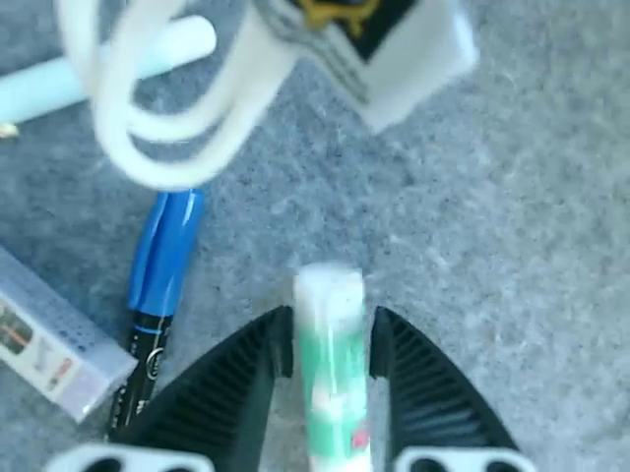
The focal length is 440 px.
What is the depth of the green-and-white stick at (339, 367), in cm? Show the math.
Real span ≈ 1.9 cm
Endpoints: (301, 369), (366, 366)
Span in pixels = √((366 - 301)² + (369 - 366)²) = 65 px
Distance = focal length · real span / span in pixels = 440 · 1.9 / 65 = 12.9 cm
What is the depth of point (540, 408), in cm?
16.3
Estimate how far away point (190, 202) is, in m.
0.133
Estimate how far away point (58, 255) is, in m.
0.135
